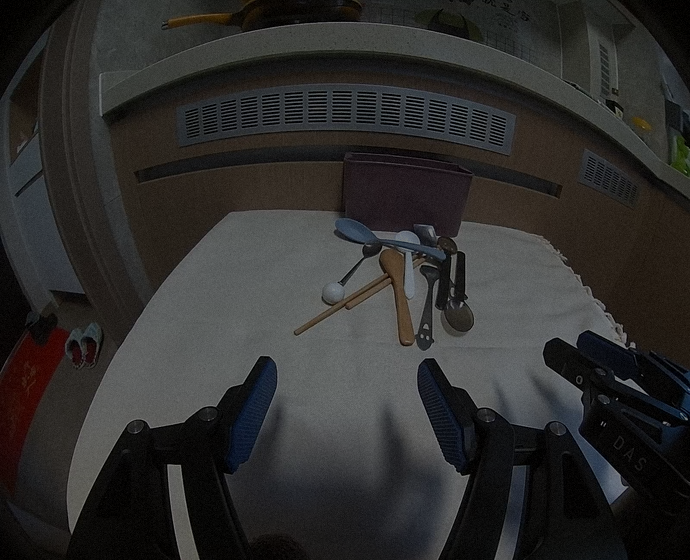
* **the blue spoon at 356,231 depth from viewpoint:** 36.2 cm
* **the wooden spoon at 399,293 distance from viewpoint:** 27.0 cm
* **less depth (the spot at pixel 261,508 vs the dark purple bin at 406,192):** The spot at pixel 261,508
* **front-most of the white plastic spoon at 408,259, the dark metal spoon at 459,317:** The dark metal spoon
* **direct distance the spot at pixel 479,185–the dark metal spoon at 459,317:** 29.5 cm
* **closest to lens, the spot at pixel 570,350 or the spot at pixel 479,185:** The spot at pixel 570,350
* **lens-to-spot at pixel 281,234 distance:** 37.2 cm
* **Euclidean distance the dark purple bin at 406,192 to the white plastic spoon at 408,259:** 10.6 cm
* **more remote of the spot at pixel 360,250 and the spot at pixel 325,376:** The spot at pixel 360,250
